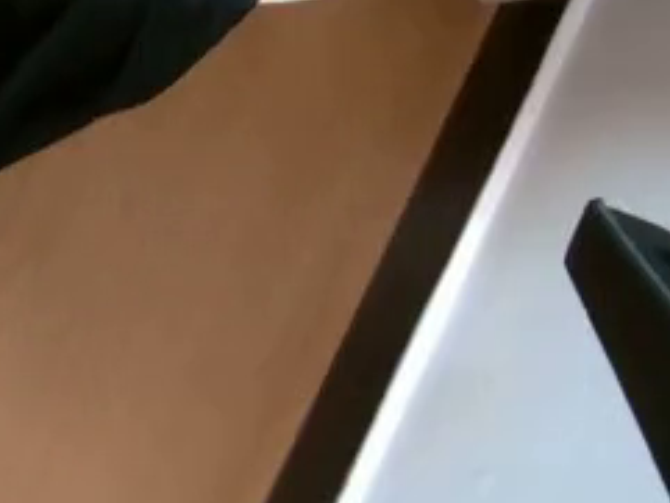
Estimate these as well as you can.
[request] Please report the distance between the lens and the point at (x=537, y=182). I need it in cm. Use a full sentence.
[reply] The photo places the point at (x=537, y=182) at a depth of 72.2cm.
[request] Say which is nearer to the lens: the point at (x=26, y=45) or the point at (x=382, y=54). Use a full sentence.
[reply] Of the point at (x=26, y=45) and the point at (x=382, y=54), nearest the camera position is the point at (x=26, y=45).
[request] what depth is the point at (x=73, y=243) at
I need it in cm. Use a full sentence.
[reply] As far as I can tell, the point at (x=73, y=243) is 66.7cm from the camera.
